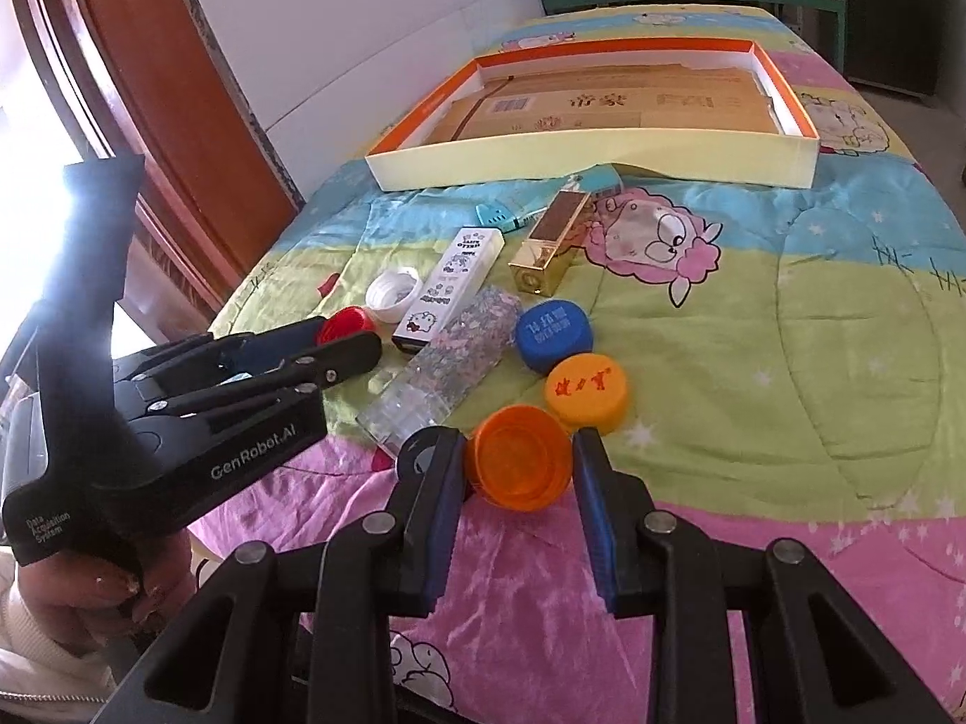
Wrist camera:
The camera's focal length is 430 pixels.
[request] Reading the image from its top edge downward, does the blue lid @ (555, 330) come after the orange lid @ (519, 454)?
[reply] no
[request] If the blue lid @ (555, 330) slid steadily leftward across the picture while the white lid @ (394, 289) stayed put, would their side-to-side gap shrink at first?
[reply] yes
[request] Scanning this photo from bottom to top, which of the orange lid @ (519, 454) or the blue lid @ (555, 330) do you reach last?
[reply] the blue lid
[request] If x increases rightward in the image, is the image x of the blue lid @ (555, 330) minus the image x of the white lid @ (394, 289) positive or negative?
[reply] positive
